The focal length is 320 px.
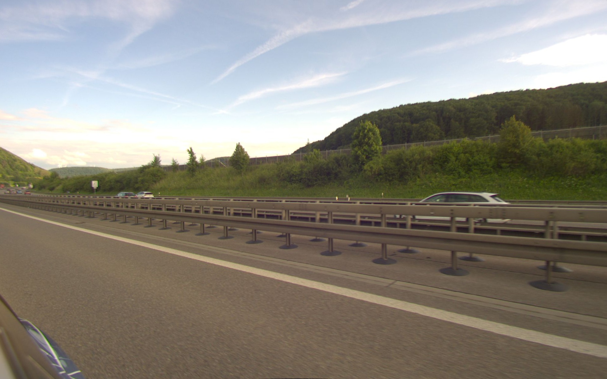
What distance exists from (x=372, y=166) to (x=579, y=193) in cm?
2004

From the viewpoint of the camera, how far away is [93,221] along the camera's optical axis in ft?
53.6

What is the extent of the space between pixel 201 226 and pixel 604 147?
3754 cm

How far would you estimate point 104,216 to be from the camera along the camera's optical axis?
1873cm

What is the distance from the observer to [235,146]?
186ft

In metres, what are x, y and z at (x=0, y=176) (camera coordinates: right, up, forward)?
(-67.78, 2.63, 71.68)

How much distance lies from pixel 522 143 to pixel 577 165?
4.84m

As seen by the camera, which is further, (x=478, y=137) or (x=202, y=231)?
(x=478, y=137)

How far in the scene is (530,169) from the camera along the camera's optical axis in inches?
1302

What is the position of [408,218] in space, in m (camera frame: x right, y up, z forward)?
(2.71, -0.73, 7.76)

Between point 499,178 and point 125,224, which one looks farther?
point 499,178

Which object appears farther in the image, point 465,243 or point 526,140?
point 526,140

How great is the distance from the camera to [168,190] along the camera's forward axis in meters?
65.0

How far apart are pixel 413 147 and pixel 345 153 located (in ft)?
34.6

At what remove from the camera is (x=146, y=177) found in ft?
236

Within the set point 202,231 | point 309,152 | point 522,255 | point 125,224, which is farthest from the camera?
point 309,152

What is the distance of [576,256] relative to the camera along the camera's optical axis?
4175mm

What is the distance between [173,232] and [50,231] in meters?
5.35

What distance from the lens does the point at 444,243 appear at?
5.24 m

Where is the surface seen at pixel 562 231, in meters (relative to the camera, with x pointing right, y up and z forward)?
(4.63, -0.74, 5.53)

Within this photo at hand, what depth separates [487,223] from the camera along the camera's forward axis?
261 inches

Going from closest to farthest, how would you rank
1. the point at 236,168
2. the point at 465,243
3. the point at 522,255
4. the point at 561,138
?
the point at 522,255
the point at 465,243
the point at 561,138
the point at 236,168

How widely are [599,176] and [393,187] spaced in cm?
1865
